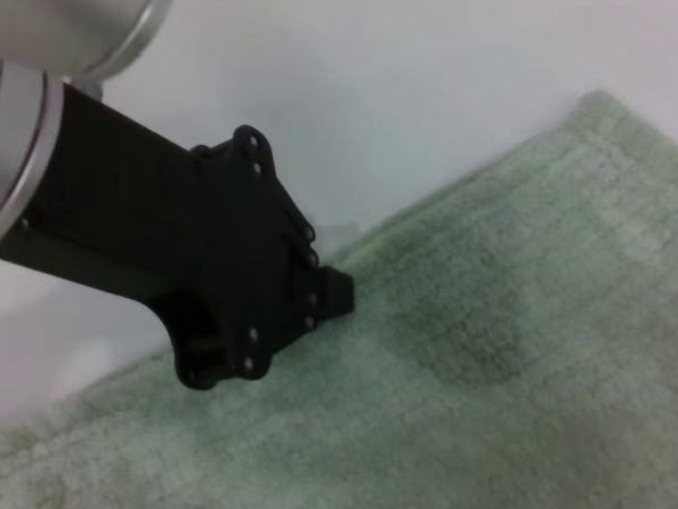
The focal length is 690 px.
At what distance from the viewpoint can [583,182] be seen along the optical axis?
294 millimetres

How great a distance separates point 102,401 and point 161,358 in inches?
1.05

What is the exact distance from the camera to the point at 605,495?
0.743ft

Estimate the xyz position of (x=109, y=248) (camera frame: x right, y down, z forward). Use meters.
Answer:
(-0.054, -0.001, 0.164)

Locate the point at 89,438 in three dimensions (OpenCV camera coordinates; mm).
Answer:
(-94, 69, 263)

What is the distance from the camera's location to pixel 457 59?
1.130 feet

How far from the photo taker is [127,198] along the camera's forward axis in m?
0.168

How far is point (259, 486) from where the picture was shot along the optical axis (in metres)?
0.244

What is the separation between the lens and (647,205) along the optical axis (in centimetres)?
28.3

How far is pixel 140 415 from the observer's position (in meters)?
0.265

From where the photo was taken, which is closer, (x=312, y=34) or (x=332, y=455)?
(x=332, y=455)

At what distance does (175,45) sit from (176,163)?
0.717ft

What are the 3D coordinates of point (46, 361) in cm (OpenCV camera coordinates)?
(-11.9, 4.4, 28.6)

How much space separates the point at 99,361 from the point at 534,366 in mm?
171

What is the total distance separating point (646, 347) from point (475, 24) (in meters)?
0.189

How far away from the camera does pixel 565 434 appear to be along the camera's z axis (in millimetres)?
239

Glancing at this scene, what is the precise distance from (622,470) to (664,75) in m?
0.187

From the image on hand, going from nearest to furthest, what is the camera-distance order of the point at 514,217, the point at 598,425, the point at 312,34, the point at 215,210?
1. the point at 215,210
2. the point at 598,425
3. the point at 514,217
4. the point at 312,34

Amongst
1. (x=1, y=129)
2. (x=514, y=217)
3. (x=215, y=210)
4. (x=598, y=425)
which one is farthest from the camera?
(x=514, y=217)

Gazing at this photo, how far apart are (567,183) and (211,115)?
0.174 meters

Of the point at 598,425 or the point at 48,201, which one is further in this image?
the point at 598,425

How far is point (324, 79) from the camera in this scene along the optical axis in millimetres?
350

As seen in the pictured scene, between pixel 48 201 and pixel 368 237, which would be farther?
pixel 368 237
